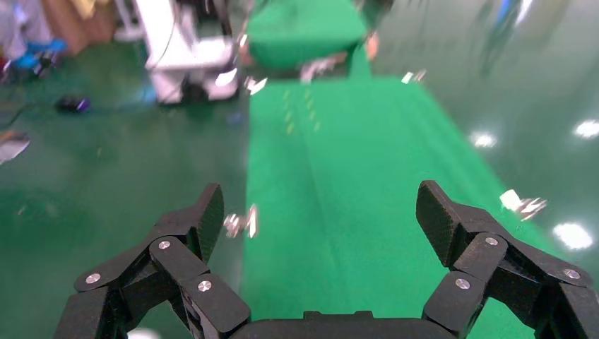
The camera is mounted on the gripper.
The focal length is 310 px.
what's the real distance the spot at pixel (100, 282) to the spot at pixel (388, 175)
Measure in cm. 62.2 cm
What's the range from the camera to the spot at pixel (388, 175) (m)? I'd say 0.658 m.
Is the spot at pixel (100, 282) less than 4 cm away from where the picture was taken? No
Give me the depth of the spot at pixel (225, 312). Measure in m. The spot at pixel (225, 312) sits about 0.074 m away.
